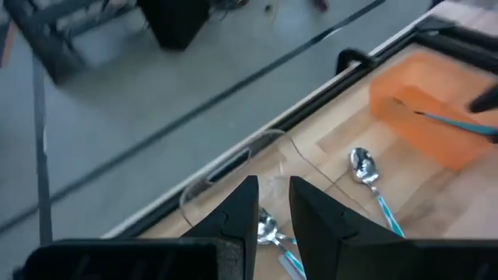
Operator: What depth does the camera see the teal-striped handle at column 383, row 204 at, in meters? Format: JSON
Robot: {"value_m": 0.360}
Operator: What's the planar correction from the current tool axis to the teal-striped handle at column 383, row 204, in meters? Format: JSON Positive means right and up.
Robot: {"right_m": 0.179, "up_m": -0.152}
